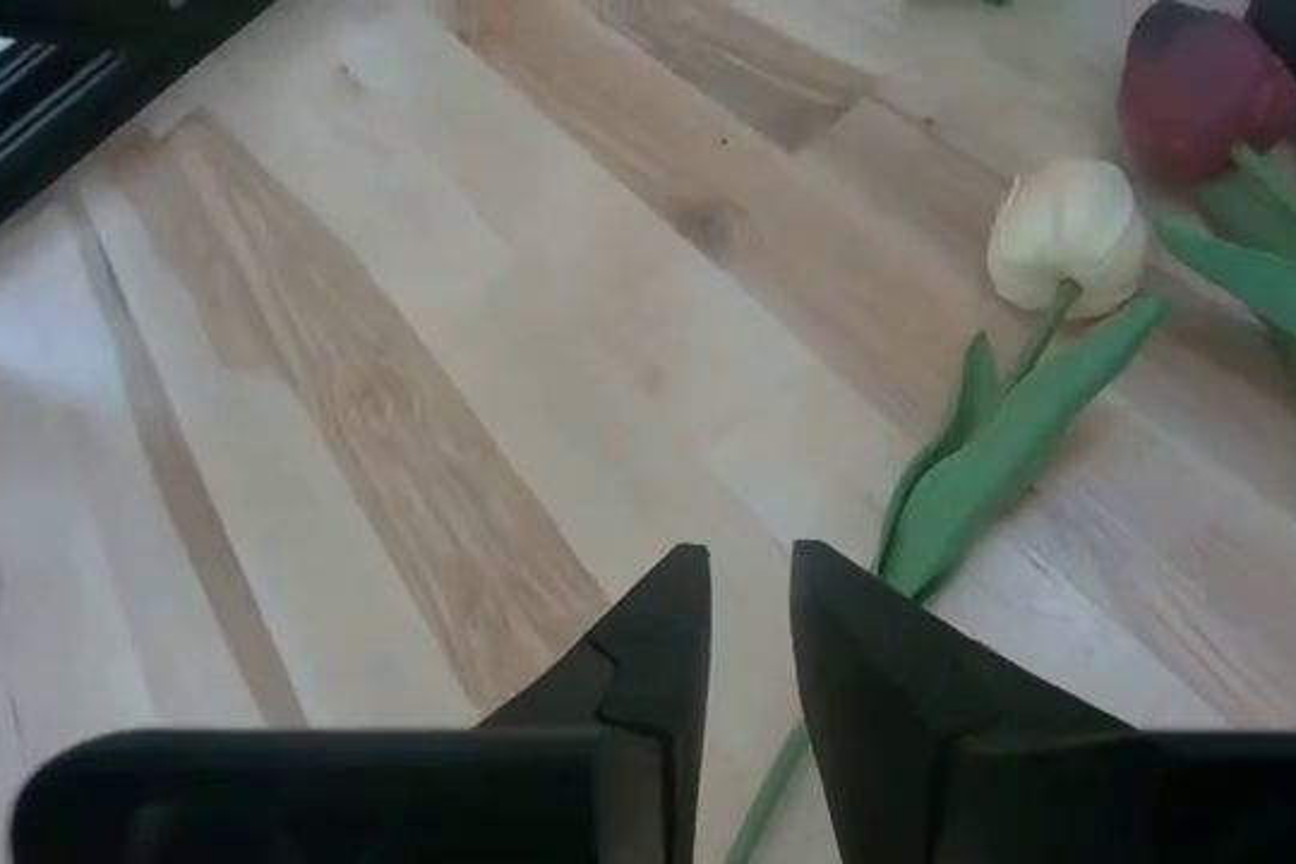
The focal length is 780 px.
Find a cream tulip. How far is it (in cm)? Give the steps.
Pixel: (1066, 234)
Opposite edges: (1066, 159), (1066, 320)
Size in the image = 320 - 159 = 161 px
Physical size ≈ 4.0 cm
Distance from the camera = focal length * physical size / size in the image = 780 * 4.0 / 161 = 19.4 cm
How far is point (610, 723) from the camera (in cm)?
5.9
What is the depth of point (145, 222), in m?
0.34
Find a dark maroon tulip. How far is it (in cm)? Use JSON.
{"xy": [1203, 90], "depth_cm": 18.8}
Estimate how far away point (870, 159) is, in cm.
24.0
